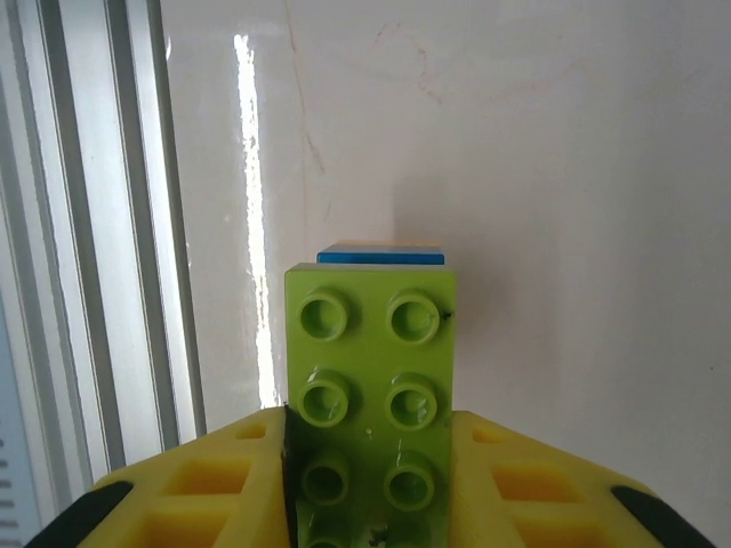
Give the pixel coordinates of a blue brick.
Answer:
[379, 256]

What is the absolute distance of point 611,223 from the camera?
175 millimetres

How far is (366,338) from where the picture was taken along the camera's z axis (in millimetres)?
83

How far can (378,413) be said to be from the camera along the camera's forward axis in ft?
0.277

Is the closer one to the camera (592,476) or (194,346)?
(592,476)

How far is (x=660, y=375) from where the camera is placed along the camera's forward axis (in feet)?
0.598

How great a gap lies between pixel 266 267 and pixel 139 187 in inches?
2.60

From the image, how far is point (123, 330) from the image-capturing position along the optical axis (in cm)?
20.6

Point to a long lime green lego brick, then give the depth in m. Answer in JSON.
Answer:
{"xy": [368, 377], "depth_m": 0.084}

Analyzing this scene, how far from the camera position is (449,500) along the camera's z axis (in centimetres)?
8.2

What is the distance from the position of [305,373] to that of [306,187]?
11.5 cm

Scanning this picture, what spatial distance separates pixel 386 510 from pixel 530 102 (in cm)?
15.3

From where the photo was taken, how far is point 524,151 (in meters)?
0.174

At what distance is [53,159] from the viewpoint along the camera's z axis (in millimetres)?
197

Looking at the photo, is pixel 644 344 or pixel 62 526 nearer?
pixel 62 526

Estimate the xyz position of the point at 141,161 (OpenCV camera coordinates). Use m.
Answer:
(-0.096, -0.049, 0.193)

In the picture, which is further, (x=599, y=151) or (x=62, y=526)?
(x=599, y=151)

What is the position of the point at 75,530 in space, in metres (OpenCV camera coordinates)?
(-0.035, 0.031, 0.054)

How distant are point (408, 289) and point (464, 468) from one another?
0.101 ft
